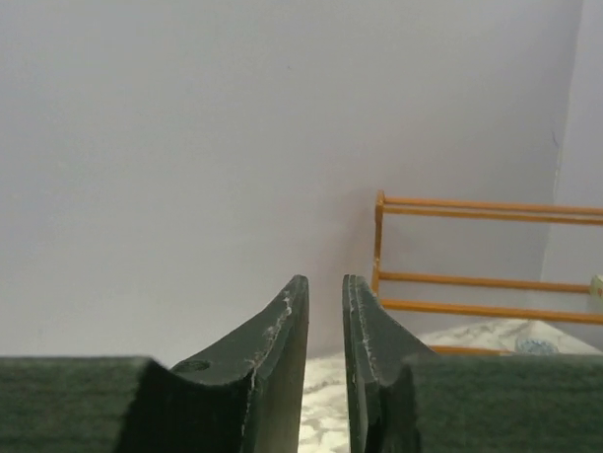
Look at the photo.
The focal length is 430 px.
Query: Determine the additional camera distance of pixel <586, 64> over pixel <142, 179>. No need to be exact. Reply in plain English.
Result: It's 198 millimeters farther away.
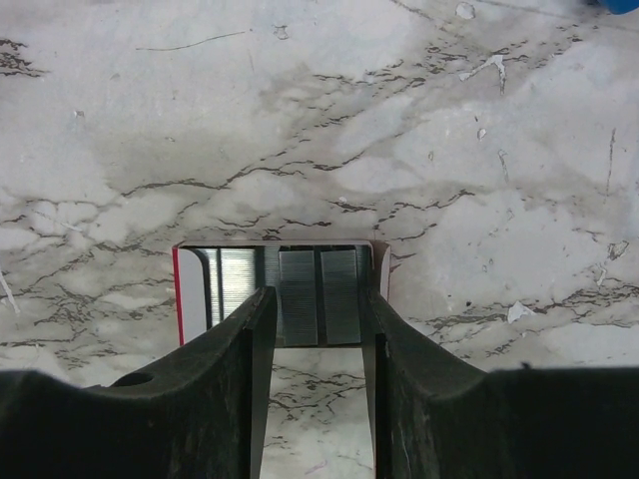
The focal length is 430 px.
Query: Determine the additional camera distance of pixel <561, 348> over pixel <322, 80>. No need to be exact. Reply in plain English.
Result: It's 23 millimeters farther away.
